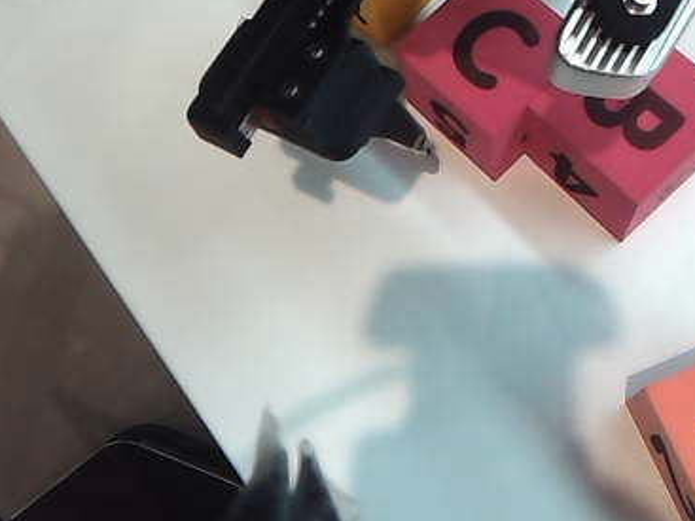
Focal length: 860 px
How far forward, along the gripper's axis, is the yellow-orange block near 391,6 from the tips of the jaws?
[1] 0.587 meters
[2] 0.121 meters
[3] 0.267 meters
3

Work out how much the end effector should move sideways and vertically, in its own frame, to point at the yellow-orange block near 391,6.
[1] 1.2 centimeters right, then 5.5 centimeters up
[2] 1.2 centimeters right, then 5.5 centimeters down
2

